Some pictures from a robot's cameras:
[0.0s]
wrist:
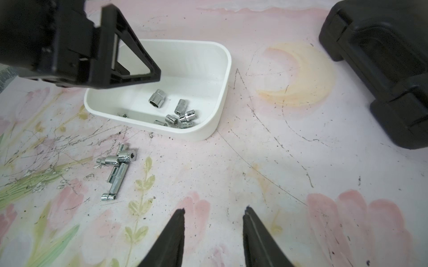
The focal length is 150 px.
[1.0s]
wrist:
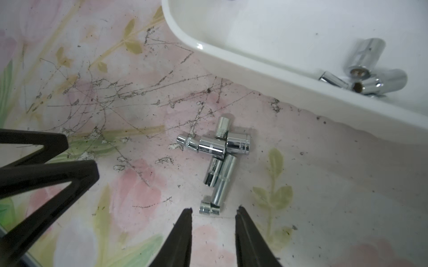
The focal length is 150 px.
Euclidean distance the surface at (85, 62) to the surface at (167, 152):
0.17 m
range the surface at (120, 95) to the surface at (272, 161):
0.19 m
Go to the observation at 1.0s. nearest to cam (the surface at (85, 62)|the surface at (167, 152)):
the surface at (167, 152)
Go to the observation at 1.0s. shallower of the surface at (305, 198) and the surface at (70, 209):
the surface at (305, 198)
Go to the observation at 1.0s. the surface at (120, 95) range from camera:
0.19 m
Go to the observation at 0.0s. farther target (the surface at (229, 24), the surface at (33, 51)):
the surface at (229, 24)
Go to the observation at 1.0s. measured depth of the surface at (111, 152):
0.18 m
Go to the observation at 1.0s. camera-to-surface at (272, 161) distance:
0.14 m
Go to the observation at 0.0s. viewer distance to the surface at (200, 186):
0.23 m
